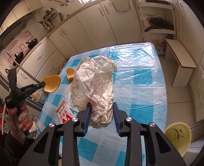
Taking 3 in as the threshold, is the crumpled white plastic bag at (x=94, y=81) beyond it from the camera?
yep

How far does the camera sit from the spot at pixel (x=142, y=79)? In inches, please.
Roughly 7.7 in from the viewpoint.

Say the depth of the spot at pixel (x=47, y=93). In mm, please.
The spot at pixel (x=47, y=93) sits about 982 mm away.

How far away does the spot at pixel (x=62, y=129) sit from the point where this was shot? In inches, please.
2.5 in, roughly.

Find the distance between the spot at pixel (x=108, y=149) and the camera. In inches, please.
5.2 in or so.

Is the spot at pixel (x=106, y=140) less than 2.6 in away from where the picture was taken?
nope

